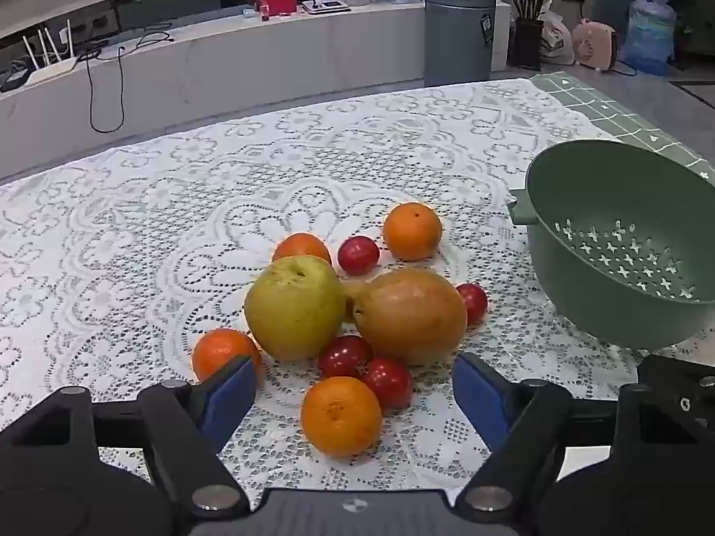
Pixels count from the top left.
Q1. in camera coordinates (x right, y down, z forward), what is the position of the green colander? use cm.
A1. (26.3, 0.1, 37.0)

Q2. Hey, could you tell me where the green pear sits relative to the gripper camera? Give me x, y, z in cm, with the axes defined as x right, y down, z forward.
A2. (-3.4, 3.2, 26.7)

